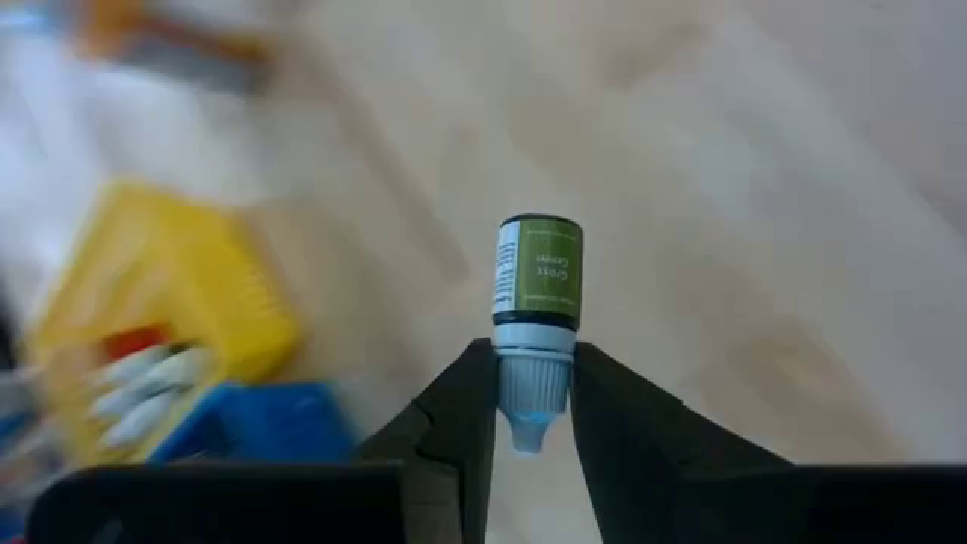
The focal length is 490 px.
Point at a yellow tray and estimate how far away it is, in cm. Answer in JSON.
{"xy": [216, 310], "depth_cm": 22.3}
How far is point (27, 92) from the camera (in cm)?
36.7
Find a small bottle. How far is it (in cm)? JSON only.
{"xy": [538, 239], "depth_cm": 10.2}
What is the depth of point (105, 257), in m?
0.261
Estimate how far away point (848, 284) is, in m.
0.146
